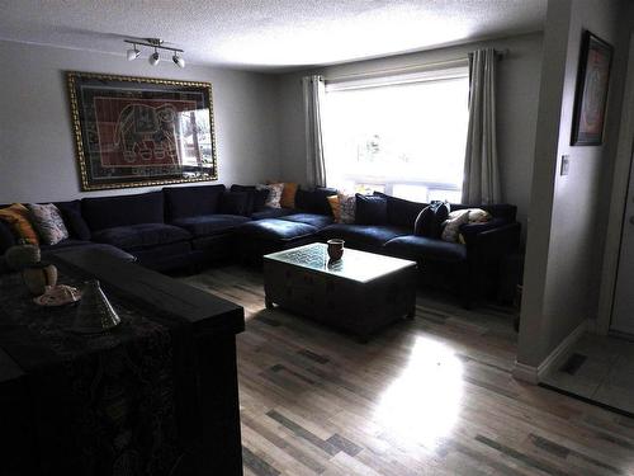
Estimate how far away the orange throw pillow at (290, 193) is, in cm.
588.3
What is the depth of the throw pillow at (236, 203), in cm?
547.3
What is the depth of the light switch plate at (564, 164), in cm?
243.4
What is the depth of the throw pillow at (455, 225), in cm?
402.0
